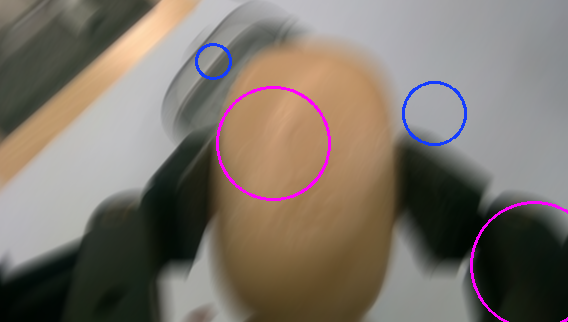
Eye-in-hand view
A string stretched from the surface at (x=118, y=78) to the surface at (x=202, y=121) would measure 15.8 cm.
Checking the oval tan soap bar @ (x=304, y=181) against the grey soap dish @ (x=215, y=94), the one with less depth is the oval tan soap bar.
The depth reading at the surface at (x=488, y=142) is 24.6 cm.
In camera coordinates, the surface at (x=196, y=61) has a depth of 22.5 cm.
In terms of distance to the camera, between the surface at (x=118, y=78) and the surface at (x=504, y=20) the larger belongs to the surface at (x=118, y=78).
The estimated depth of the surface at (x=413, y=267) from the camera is 22.2 cm.
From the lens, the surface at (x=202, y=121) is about 23.9 cm away.
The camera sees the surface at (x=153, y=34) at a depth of 33.8 cm.
